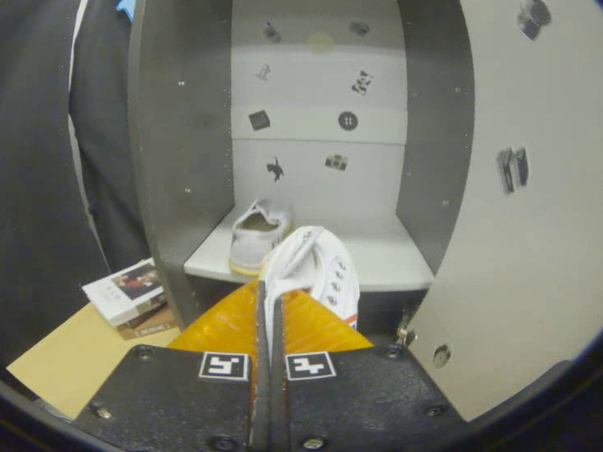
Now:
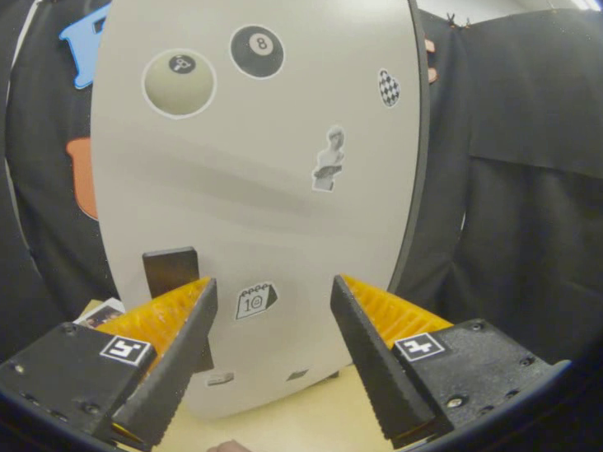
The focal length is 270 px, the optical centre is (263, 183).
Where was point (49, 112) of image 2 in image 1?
[111, 74]
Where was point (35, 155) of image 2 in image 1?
[98, 114]
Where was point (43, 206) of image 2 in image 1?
[103, 162]
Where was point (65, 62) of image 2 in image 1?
[124, 30]
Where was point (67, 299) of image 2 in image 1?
[118, 256]
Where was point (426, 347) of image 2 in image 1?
on the gripper
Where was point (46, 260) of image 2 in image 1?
[103, 216]
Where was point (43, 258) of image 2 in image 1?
[100, 213]
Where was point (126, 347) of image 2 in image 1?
on the gripper
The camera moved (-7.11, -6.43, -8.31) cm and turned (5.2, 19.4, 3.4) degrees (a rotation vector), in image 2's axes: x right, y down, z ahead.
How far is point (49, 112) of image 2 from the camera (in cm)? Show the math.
Match in image 1: (111, 74)
Lens distortion: too large to triangulate
Depth: about 64.6 cm
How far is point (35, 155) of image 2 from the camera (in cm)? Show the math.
Match in image 1: (98, 114)
Lens distortion: too large to triangulate
Depth: about 65.9 cm
